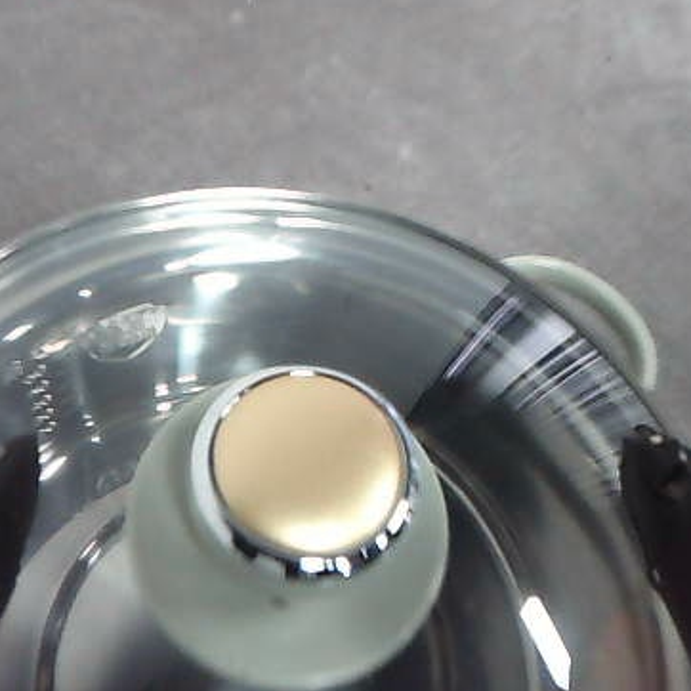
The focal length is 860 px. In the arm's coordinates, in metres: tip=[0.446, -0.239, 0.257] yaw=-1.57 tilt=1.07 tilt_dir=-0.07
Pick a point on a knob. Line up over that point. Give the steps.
Knob: at (293, 539)
Going straight down, the gripper lands at: (301, 586)
Offset right in the picture: about -0.002 m
Offset up in the picture: about 0.007 m
Picture right, in the arm's axes = (cos(yaw), sin(yaw)) = (cos(-1.57), sin(-1.57)) = (0.001, -1.000)
Picture up, in the arm's axes = (-sin(yaw), cos(yaw)) = (1.000, 0.001)
Move = offset right * picture right + offset up * picture up = -0.002 * (0.001, -1.000) + 0.007 * (1.000, 0.001) = (0.007, 0.002) m
New position = tip + move = (0.446, -0.239) + (0.007, 0.002) = (0.453, -0.237) m
Distance to move = sqrt(0.007^2 + 0.002^2) = 0.007 m
Lined up already (within 0.02 m)? 0.007 < 0.02, so yes
